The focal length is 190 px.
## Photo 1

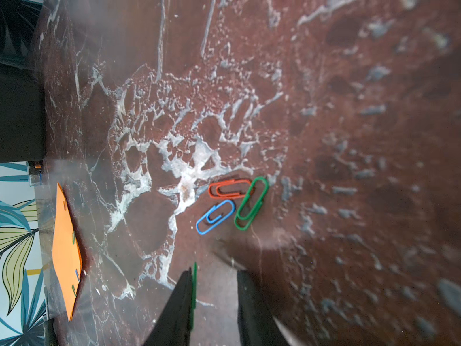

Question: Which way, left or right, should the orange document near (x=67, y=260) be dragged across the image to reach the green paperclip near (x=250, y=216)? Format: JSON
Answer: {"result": "right"}

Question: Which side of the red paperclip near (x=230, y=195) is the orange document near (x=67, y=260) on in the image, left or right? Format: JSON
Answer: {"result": "left"}

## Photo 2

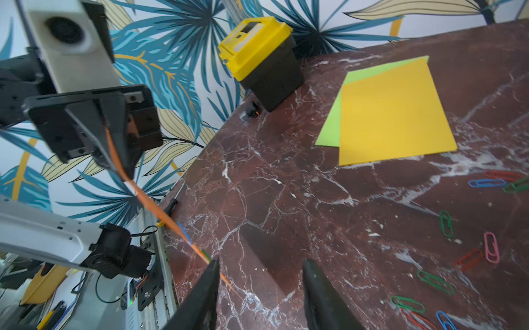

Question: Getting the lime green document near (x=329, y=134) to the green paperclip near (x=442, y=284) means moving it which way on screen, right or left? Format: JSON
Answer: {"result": "right"}

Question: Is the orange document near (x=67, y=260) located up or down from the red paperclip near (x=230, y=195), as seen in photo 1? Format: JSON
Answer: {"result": "down"}

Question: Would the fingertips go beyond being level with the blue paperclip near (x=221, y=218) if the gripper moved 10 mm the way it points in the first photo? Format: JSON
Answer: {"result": false}

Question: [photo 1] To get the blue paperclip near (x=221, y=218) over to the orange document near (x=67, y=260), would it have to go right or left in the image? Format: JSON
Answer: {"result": "left"}

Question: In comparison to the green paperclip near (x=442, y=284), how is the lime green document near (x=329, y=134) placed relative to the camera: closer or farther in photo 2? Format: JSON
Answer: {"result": "farther"}

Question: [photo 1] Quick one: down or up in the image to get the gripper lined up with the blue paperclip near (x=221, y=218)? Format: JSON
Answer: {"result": "up"}

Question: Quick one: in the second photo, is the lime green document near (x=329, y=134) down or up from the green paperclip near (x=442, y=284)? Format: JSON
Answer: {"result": "up"}

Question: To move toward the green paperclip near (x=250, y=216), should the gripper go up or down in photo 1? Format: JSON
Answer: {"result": "up"}

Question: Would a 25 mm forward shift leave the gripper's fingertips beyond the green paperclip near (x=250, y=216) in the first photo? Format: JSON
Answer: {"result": true}

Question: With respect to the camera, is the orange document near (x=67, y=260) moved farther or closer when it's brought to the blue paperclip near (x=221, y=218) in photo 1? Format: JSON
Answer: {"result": "closer"}

